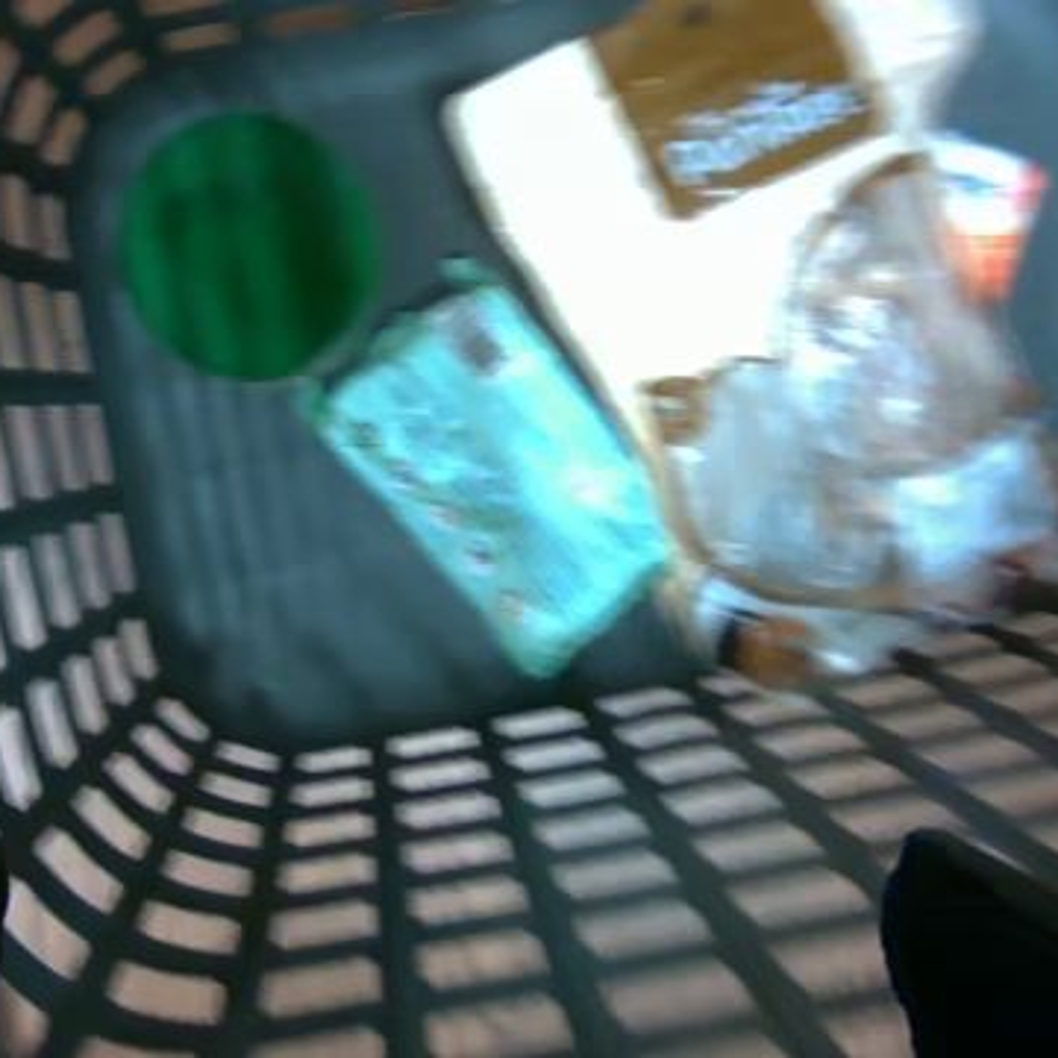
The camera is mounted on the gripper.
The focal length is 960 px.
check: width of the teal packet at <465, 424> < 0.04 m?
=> No
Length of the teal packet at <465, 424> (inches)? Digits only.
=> 4.9
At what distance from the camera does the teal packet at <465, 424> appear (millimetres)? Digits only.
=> 318
